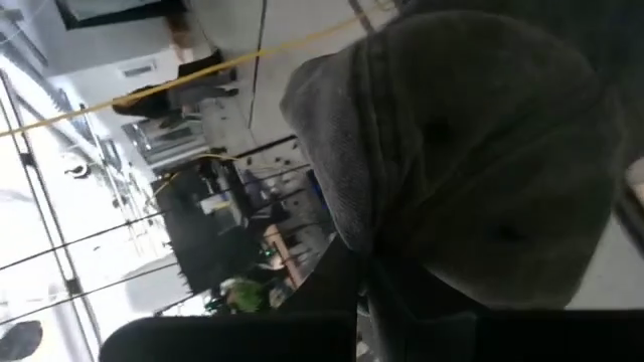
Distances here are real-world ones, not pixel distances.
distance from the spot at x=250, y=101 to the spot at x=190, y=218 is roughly 249 cm
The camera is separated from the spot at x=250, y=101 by 456 cm.
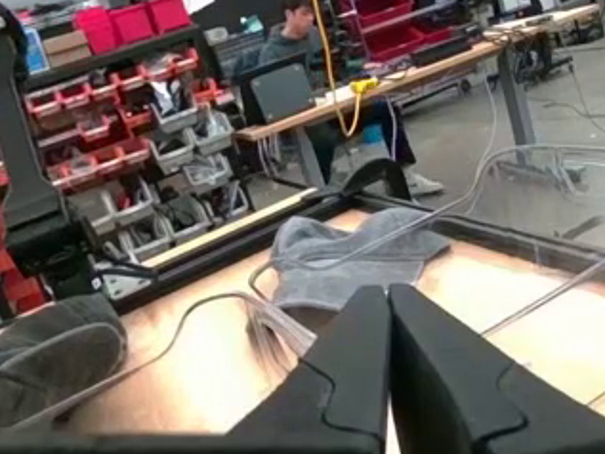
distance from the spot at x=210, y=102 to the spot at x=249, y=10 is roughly 345 cm
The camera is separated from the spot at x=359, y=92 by 265 cm.
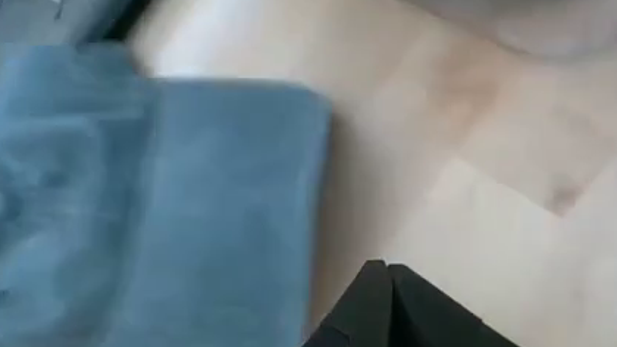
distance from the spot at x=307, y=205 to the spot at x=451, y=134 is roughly 7 cm
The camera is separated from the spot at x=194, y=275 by 18 cm.
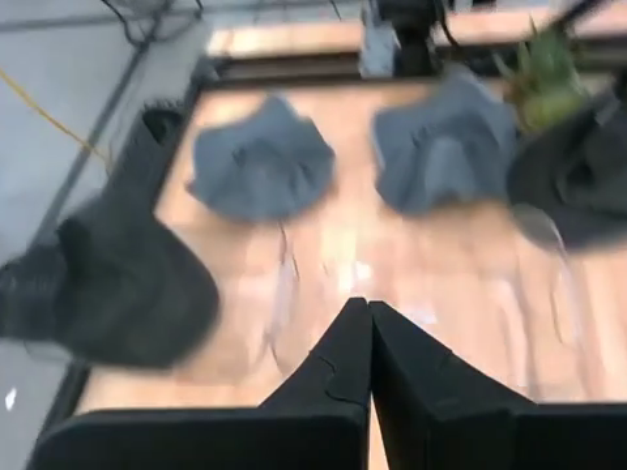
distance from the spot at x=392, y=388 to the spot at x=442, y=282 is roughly 43 cm
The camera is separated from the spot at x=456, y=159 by 51 cm.
